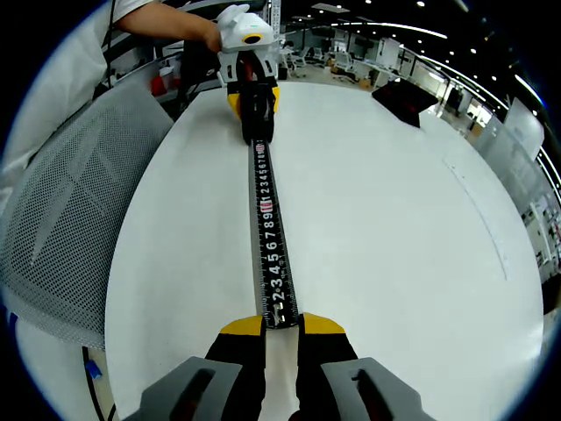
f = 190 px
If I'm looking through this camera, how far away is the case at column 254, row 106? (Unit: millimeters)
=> Roughly 208 millimeters from the viewpoint.
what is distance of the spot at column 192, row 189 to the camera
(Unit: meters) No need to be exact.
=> Approximately 0.19 meters.
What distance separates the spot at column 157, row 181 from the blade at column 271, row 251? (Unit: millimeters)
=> Close to 182 millimeters.
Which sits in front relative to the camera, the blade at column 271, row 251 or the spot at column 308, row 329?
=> Looks like the spot at column 308, row 329.
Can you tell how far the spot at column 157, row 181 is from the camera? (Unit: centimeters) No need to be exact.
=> 20 centimeters or so.
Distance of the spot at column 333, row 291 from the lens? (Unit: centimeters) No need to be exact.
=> 14 centimeters or so.
